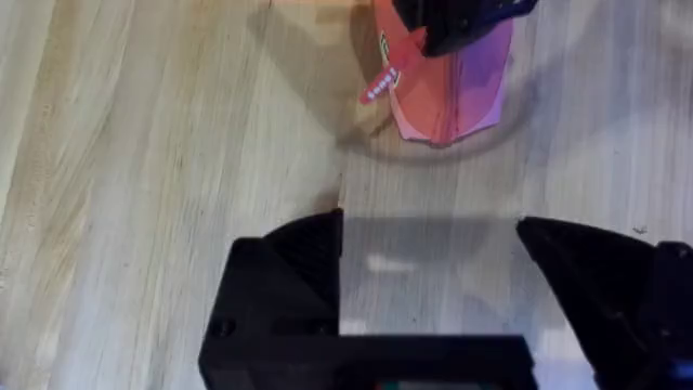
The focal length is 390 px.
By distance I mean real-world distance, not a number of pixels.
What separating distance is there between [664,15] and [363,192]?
10.41 inches

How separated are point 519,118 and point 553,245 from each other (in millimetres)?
160

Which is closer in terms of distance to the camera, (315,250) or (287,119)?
(315,250)

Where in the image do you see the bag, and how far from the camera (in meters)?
[460, 92], 0.258 meters

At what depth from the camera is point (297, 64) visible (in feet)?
1.130

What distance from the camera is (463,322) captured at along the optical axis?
0.293 m

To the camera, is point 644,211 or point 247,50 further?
point 247,50

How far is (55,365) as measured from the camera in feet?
1.133

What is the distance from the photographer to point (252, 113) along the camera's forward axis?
1.132 feet

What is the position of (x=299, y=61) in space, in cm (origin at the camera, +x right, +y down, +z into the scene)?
(-3.8, -12.0, 34.4)

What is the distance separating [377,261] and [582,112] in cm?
19.3

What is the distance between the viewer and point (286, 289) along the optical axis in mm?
138

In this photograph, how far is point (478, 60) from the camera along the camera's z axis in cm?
25.4

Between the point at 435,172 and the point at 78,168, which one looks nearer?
the point at 435,172

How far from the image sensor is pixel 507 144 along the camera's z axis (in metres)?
0.306

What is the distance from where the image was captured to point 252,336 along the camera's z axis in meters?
0.121

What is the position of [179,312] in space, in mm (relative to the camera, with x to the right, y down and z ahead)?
(-138, 96, 333)

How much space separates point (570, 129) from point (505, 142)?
0.157 ft
